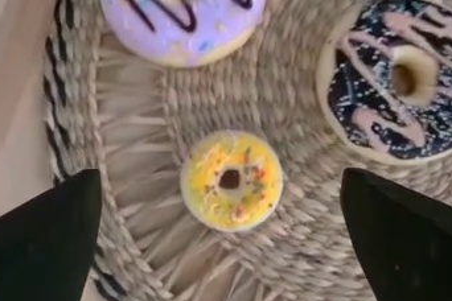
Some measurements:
The gap from the gripper tips to the small yellow donut located at (230, 181) is around 9.9 cm.
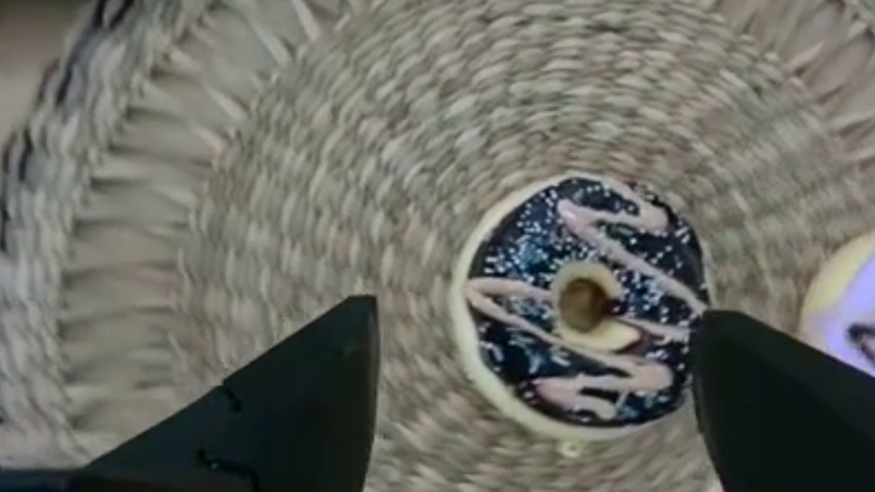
The gap from the gripper tips to the dark brown-iced donut located at (583, 304) is around 11.3 cm.
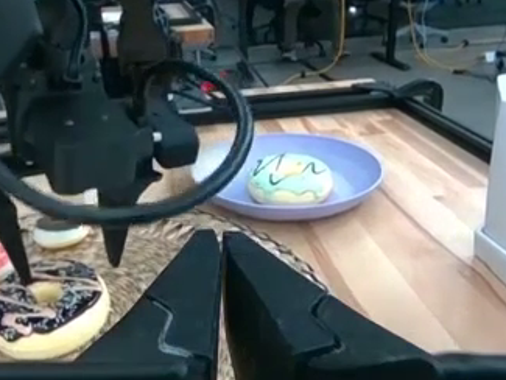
The gap from the gripper tips to the white-green donut is around 38.5 cm.
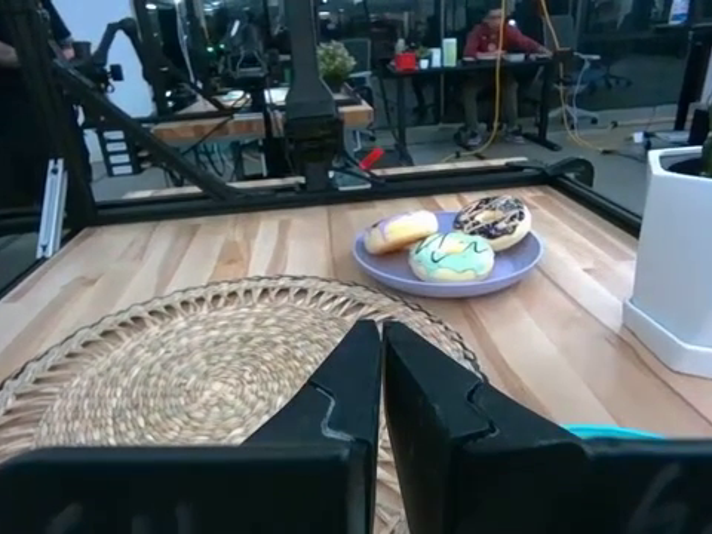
The gap from the gripper tips to the big donuts is around 36.9 cm.
